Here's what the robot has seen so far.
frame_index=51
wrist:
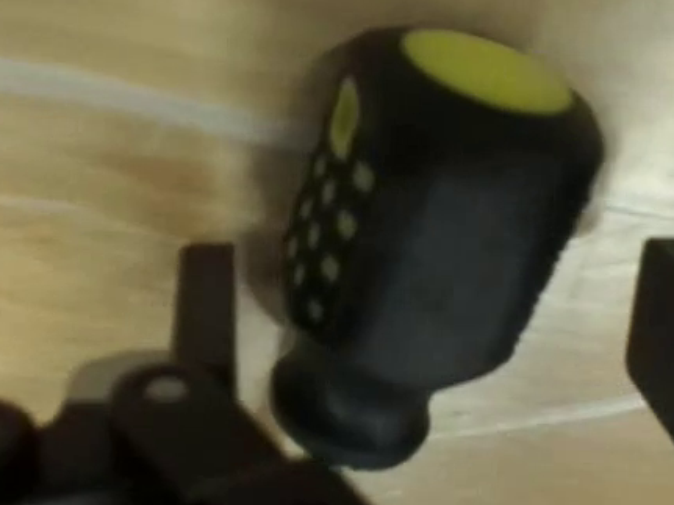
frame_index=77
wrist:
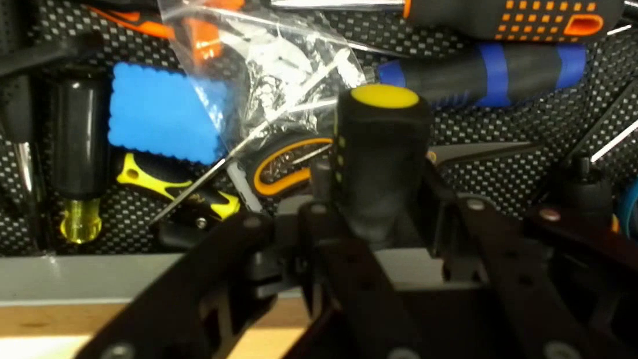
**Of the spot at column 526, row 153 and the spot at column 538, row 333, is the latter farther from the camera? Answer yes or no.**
no

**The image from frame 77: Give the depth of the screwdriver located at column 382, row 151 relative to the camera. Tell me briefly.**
I'd say 14.1 cm.

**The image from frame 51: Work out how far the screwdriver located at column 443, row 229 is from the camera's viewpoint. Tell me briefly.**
It's about 13.3 cm away.

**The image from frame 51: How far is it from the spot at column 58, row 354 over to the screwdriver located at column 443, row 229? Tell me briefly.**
About 6.7 cm apart.

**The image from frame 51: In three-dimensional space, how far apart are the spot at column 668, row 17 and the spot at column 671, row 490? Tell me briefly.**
Just about 9.3 cm.

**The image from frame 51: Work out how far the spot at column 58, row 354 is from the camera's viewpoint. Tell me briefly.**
Around 16.8 cm.

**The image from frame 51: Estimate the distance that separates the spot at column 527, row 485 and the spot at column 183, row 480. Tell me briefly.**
Straight line: 10.9 cm.

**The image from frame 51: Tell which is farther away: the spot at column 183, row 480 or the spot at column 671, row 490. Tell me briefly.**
It would be the spot at column 671, row 490.

